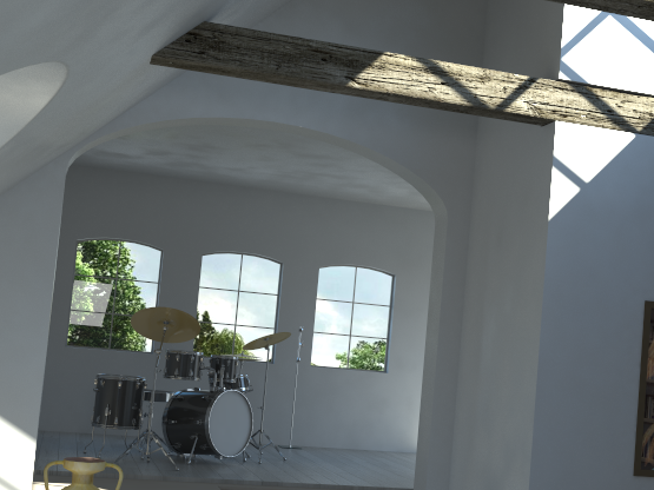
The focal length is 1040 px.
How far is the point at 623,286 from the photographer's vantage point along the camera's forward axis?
6171 millimetres

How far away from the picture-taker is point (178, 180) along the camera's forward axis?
12048 mm

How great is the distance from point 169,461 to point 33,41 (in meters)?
6.28

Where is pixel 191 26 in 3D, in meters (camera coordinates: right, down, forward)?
(-0.71, -1.15, 5.61)

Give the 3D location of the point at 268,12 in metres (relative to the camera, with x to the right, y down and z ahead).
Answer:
(-0.38, -1.52, 6.91)

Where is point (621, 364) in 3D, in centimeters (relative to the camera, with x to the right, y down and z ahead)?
(175, 71, 612)

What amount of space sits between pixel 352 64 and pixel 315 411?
698 cm

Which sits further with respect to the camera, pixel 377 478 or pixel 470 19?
pixel 377 478

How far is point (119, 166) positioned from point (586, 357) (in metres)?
6.87

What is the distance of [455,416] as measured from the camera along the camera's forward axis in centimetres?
717

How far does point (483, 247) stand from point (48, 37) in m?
3.79

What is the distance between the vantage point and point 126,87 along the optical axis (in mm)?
6021

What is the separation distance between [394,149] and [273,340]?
149 inches

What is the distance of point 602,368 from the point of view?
20.0ft

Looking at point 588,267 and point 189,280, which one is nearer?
point 588,267

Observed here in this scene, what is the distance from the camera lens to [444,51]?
291 inches

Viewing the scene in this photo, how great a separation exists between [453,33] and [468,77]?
1.46 m

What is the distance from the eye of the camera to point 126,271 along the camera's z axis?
39.1ft

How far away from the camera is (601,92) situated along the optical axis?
6252mm

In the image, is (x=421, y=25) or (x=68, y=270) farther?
(x=68, y=270)

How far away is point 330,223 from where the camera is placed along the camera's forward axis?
40.8 ft

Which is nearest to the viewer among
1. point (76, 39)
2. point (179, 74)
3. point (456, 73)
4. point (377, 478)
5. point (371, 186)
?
point (76, 39)

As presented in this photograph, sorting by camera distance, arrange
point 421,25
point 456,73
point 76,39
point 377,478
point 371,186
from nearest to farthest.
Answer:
point 76,39 < point 456,73 < point 421,25 < point 377,478 < point 371,186
